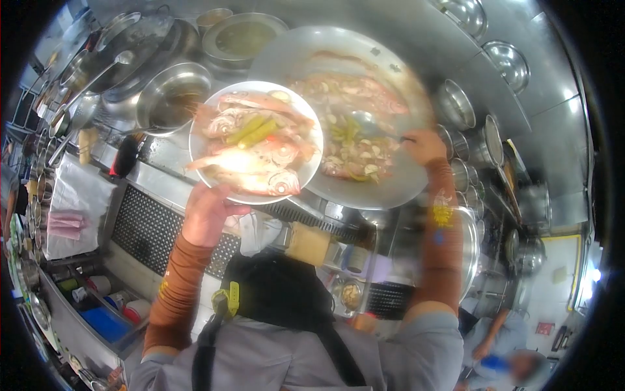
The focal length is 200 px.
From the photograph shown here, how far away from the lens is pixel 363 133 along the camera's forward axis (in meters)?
0.518

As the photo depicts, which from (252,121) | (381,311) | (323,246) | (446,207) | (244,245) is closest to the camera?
(252,121)

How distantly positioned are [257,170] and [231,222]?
0.288 m

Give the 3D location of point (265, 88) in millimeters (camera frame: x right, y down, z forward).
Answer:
(-72, -212, 343)

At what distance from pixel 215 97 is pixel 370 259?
618 mm

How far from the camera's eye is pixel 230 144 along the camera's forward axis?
26.4 centimetres

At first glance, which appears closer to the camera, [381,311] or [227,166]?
[227,166]

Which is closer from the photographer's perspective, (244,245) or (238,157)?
(238,157)

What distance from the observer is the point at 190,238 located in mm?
245

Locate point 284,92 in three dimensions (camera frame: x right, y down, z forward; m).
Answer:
(-0.034, -0.198, 0.339)

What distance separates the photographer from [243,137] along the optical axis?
10.38 inches

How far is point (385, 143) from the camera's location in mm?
536

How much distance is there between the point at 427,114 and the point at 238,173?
600 millimetres

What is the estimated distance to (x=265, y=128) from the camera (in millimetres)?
270

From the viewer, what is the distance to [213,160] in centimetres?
26.7

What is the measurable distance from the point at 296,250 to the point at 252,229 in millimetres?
144

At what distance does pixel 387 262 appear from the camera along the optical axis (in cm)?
64.7

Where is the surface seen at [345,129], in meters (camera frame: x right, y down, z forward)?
(0.115, -0.183, 0.510)

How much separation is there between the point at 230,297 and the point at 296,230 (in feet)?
0.968

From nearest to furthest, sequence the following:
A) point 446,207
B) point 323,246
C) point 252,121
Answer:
point 252,121 → point 446,207 → point 323,246

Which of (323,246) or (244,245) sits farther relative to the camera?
(323,246)

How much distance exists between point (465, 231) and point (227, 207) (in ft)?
2.627

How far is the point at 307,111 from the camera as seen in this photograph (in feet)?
1.132
